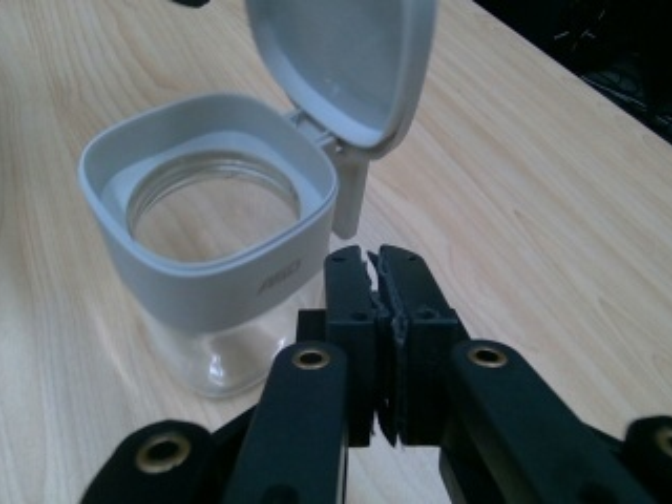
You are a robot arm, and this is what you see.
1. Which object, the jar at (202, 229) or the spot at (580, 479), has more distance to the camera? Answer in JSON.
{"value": "jar at (202, 229)"}
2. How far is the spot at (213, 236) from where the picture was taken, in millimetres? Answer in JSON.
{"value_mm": 263}
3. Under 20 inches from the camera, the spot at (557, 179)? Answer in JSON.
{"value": true}
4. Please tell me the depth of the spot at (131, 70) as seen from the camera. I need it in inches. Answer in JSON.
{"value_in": 13.6}
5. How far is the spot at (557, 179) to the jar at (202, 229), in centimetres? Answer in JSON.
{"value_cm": 25.2}
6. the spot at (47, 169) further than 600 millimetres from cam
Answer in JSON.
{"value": false}
